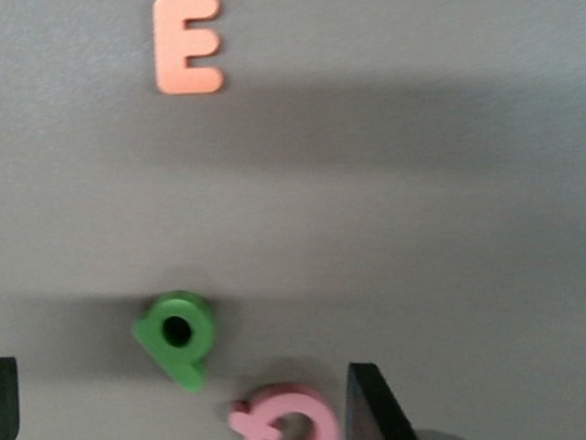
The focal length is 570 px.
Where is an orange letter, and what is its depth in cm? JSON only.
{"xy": [179, 42], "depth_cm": 18.3}
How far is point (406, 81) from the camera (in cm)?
18.8
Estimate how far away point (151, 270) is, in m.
0.201
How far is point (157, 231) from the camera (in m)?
0.199
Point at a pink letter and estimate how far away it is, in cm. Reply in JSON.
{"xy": [254, 420], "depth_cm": 20.1}
